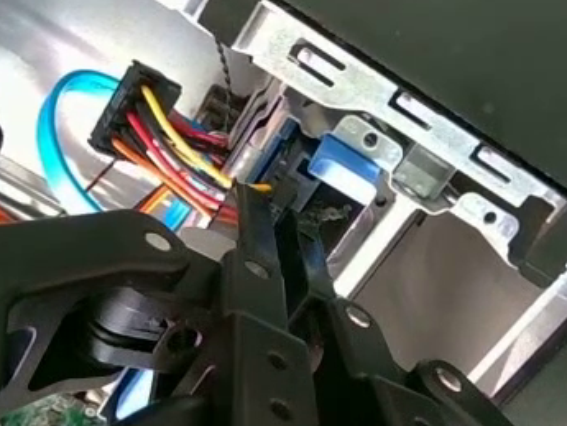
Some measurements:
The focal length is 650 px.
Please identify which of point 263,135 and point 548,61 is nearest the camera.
point 548,61
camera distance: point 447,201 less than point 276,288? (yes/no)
no
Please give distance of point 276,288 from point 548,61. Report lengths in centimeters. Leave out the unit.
7.3
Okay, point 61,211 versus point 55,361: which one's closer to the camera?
point 55,361
